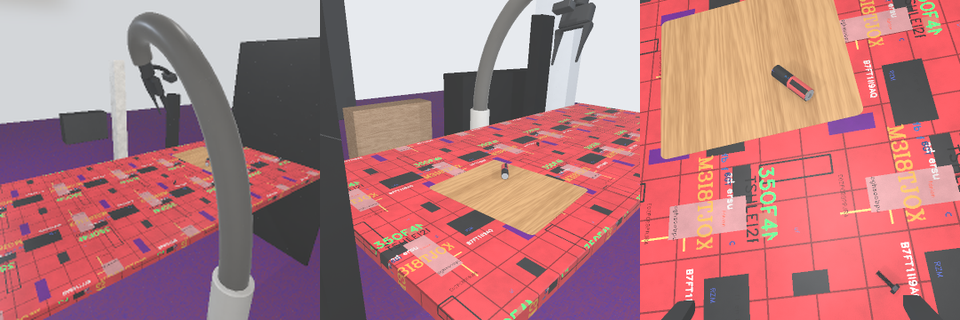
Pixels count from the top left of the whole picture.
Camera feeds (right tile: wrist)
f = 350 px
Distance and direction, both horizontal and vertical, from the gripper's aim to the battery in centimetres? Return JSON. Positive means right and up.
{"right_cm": -0.8, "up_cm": 11.7}
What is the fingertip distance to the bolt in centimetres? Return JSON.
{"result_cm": 26.0}
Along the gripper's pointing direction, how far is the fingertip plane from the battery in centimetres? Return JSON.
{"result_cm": 35.0}
